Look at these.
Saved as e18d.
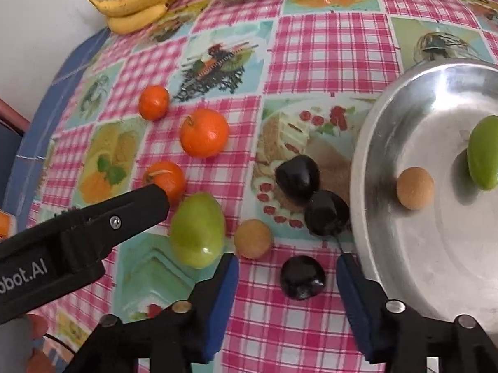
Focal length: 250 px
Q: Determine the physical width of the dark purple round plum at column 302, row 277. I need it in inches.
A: ~1.1 in
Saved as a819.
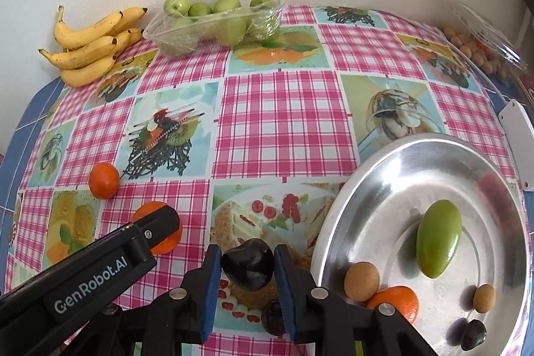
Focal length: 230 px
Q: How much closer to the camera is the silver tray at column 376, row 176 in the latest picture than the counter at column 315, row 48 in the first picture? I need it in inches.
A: 3.0 in
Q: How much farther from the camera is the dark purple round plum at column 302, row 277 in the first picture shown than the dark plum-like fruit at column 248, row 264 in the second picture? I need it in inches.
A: 1.0 in
